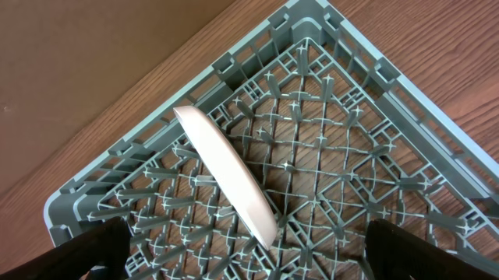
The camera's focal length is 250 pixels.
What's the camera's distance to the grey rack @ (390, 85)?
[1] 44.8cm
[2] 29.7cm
[2]
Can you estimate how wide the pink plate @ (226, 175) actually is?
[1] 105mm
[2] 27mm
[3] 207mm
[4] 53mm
[2]
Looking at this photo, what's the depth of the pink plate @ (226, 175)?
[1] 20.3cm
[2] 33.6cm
[1]
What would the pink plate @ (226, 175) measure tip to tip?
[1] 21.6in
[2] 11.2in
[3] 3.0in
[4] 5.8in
[4]
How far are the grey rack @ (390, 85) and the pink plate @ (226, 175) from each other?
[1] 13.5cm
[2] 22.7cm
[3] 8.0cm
[2]
